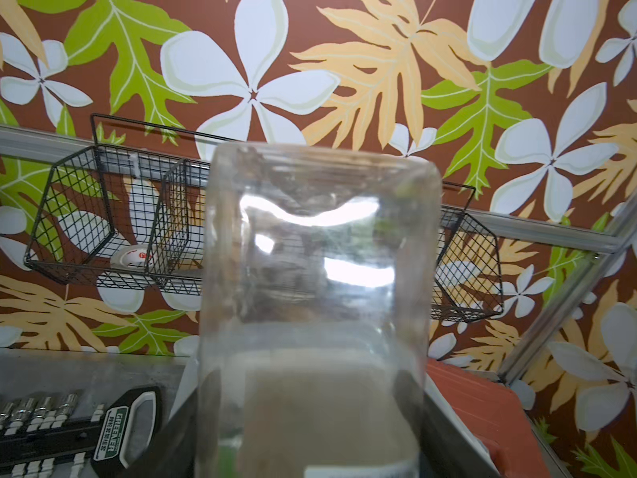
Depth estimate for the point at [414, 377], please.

8.5 centimetres

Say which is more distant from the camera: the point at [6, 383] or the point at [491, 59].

The point at [6, 383]

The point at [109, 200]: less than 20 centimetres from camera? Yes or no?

No

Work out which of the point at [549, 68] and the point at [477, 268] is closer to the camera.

The point at [549, 68]

